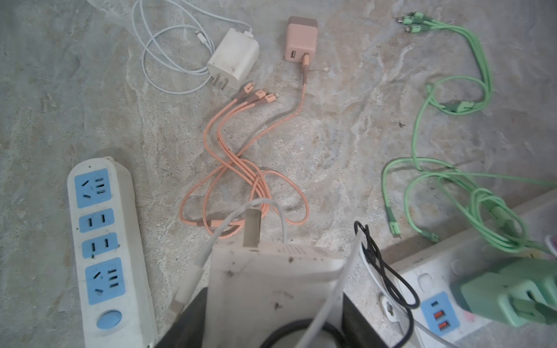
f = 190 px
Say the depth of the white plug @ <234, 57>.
About 251 mm.
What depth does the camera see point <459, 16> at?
Close to 320 mm.
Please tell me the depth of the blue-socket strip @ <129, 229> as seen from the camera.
The blue-socket strip @ <129, 229> sits about 210 mm away.
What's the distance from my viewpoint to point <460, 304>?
205 mm.
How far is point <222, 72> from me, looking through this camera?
I'd say 253 mm.
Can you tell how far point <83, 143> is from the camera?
Somewhere near 245 mm.
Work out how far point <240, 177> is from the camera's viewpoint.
The depth is 249 mm.
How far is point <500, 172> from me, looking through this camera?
It's roughly 273 mm from the lens.
